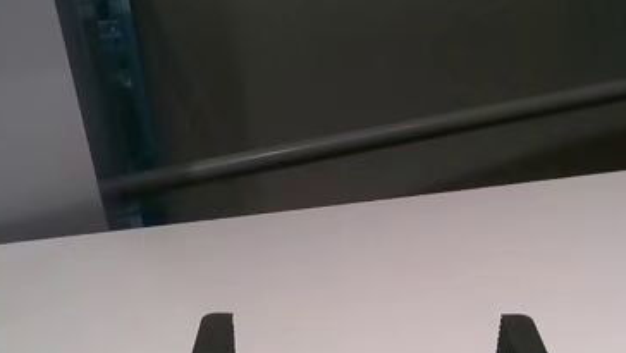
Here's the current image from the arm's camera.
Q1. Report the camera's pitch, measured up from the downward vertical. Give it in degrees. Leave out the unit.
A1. 67

